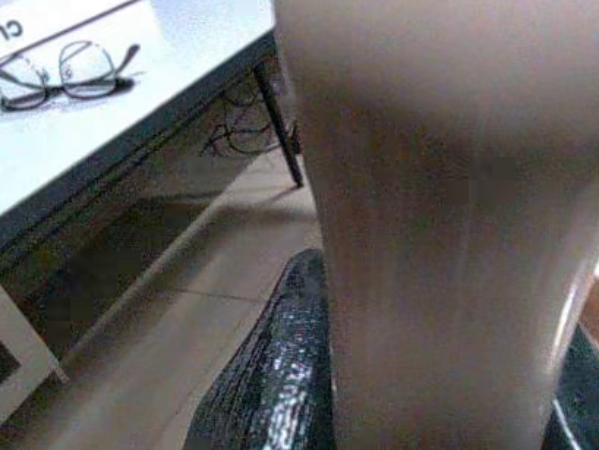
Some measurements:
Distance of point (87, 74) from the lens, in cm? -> ~55.4 centimetres
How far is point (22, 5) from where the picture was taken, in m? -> ~0.744 metres
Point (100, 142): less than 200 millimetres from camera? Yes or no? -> no
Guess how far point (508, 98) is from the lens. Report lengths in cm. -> ~5.3 centimetres
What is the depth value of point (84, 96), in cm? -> ~50.5 centimetres
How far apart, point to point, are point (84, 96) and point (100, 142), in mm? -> ~110 millimetres
